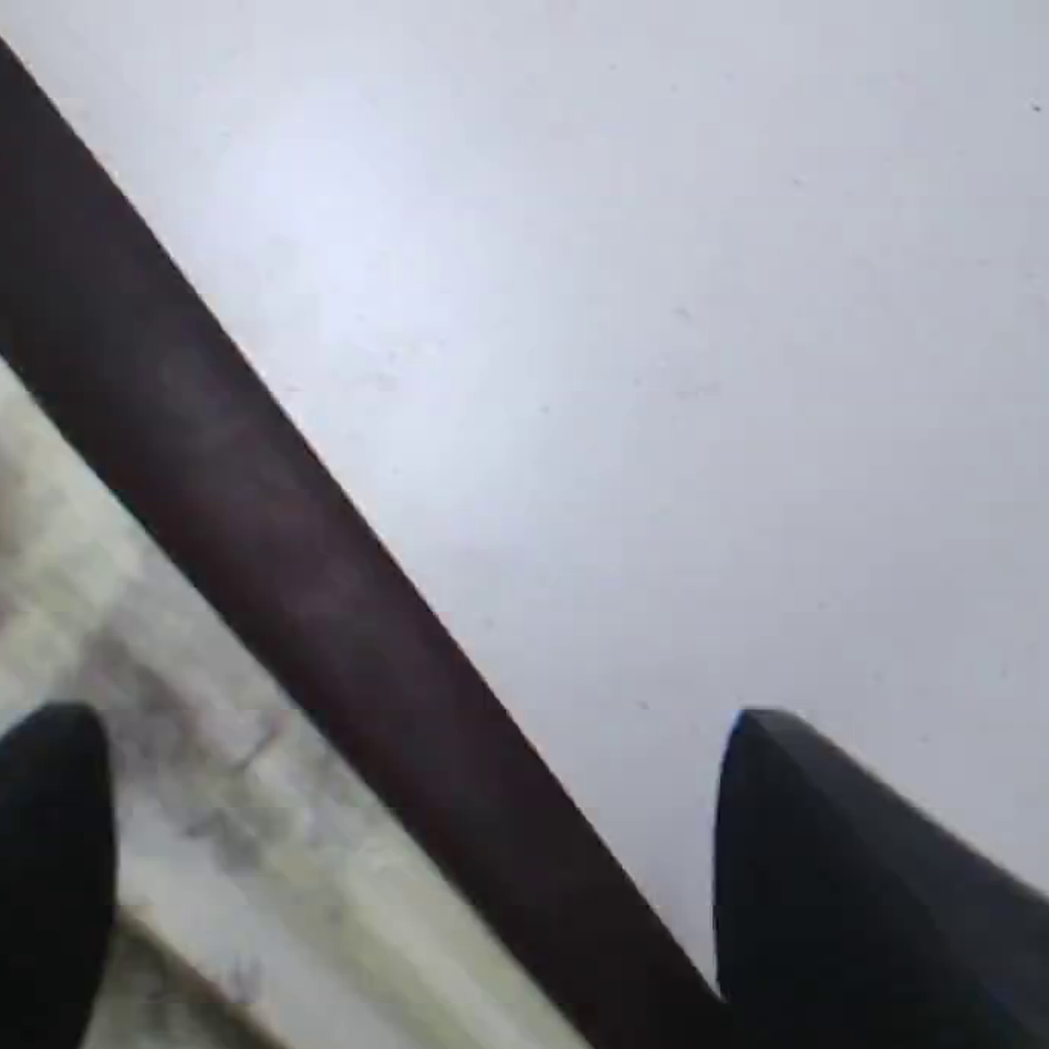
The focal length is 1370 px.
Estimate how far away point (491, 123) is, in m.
0.204
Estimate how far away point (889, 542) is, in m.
0.191
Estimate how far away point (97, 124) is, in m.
0.201
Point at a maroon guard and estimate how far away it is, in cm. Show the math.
Pixel: (190, 461)
Opposite edges: (195, 585), (331, 476)
Size in pixels = √((331 − 195)² + (585 − 476)²) = 174 px
Physical size ≈ 2.4 cm
Depth = focal length × physical size / size in pixels = 1370 × 2.4 / 174 = 18.9 cm
